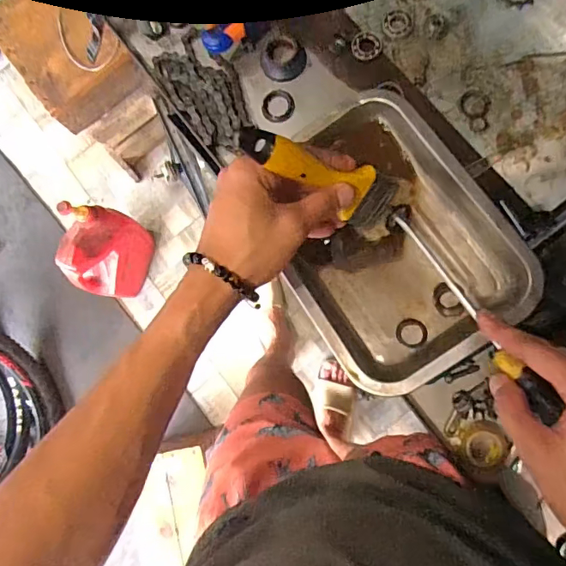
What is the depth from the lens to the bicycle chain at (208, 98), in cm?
50.5
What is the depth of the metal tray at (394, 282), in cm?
45.1
